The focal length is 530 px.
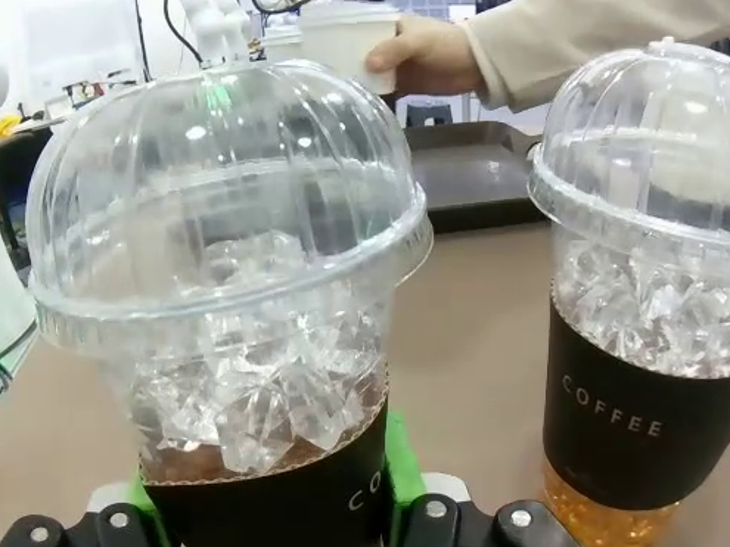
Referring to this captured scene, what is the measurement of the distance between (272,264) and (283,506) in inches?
1.91

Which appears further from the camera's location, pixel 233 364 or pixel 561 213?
pixel 561 213

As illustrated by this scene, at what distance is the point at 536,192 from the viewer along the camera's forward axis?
0.432 ft

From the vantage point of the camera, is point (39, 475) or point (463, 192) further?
point (463, 192)

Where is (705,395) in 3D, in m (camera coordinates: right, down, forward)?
(0.090, 0.032, 0.118)

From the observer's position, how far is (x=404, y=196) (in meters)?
0.09

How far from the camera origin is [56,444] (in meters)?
0.25

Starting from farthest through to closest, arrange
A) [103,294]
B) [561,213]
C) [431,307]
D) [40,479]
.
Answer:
[431,307] > [40,479] > [561,213] > [103,294]

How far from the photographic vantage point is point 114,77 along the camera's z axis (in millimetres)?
2026

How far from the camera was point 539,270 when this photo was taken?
38.4 cm

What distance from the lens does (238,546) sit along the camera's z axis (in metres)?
0.10

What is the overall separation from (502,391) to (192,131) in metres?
0.23

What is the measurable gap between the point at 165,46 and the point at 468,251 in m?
2.33

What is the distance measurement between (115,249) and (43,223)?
1.6 centimetres

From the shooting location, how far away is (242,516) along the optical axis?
3.74 inches

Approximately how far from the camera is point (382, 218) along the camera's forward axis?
0.290 ft

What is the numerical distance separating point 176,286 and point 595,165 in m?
0.09

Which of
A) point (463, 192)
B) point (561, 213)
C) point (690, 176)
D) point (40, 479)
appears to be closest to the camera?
point (690, 176)

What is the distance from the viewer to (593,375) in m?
0.14

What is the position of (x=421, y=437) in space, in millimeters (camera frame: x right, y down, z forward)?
(28, 79, 250)

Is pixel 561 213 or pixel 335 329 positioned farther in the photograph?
pixel 561 213

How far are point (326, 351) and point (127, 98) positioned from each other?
0.177 feet

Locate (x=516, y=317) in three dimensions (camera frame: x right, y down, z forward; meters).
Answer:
(0.098, 0.028, 0.334)
